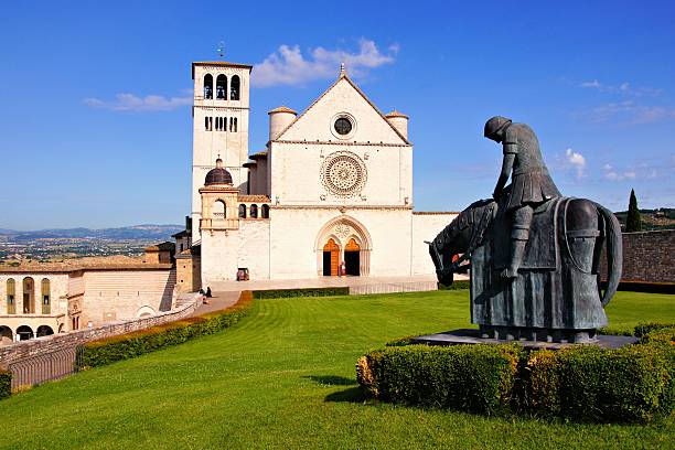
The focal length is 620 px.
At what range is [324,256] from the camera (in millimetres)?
50250

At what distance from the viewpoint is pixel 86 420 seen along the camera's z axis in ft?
34.4

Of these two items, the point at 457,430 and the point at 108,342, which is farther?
the point at 108,342

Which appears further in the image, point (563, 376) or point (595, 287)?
point (595, 287)

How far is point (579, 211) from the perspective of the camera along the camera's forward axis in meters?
9.26

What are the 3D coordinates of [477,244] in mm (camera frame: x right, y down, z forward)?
(2300, 318, 10234)

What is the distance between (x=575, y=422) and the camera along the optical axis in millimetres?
7520

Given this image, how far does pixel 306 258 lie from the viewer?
48.3m

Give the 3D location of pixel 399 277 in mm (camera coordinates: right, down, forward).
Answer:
(4891, 4112, 48719)

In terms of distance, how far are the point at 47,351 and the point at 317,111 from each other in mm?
33981

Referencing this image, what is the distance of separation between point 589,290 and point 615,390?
2.11m

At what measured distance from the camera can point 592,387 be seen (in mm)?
7402

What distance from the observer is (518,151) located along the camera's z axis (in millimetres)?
9953

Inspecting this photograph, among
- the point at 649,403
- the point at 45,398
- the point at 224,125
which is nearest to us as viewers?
the point at 649,403

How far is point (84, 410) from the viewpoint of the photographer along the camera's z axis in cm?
1145

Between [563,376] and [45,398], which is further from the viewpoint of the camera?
[45,398]

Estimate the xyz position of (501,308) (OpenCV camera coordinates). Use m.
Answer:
(2.60, 1.32, 9.84)

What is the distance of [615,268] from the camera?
905cm

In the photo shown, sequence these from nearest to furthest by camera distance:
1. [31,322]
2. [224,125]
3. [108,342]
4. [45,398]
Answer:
[45,398] < [108,342] < [31,322] < [224,125]

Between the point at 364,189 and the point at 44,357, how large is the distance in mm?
34761

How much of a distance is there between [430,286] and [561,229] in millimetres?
31676

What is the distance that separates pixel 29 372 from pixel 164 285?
29.8 meters

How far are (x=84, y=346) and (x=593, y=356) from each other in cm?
1492
